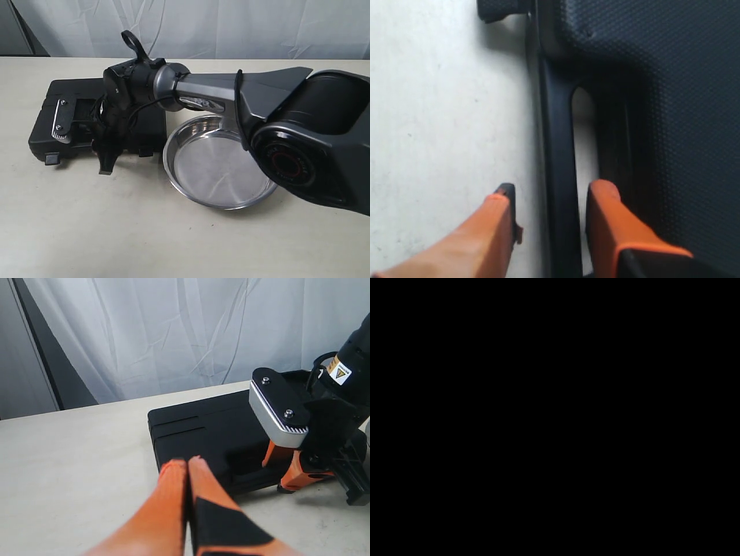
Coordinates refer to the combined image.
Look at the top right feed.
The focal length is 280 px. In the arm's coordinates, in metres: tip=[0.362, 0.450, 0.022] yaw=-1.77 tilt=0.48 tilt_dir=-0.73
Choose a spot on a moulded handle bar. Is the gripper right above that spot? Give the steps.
Moulded handle bar: pixel (558, 145)
Where the gripper would land: (552, 202)
Error right in the picture ≈ 0.000 m
Error up in the picture ≈ 0.025 m
Picture right, in the arm's axes = (cos(yaw), sin(yaw)) = (cos(-1.77), sin(-1.77)) = (-0.198, -0.980)
Picture up, in the arm's axes = (-sin(yaw), cos(yaw)) = (0.980, -0.198)
Move = error right × picture right + error up × picture up = 0.000 × (-0.198, -0.980) + 0.025 × (0.980, -0.198) = (0.025, -0.005) m
Target = tip + move = (0.362, 0.450) + (0.025, -0.005) = (0.387, 0.445) m
Distance to move = √(0.025² + (-0.005)²) = 0.025 m
Lined up (within 0.02 m)? 0.025 ≥ 0.02, so no
